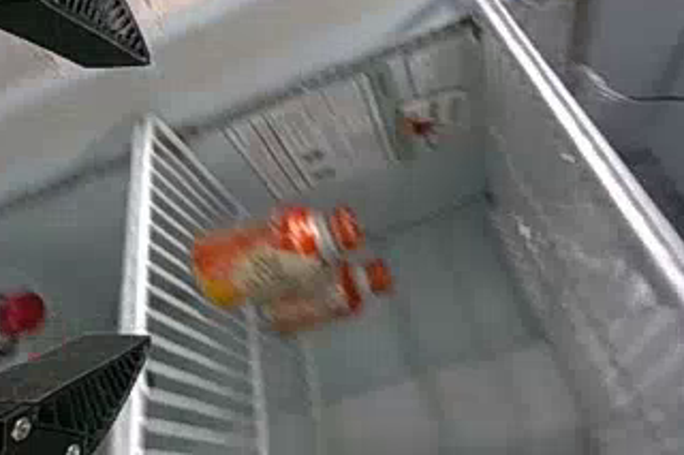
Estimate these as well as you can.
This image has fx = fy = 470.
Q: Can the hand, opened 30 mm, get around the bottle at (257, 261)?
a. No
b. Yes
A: a.
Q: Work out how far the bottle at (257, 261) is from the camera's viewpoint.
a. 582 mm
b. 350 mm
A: b.
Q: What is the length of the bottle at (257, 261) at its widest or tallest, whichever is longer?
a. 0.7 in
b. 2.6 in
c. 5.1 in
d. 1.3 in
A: c.
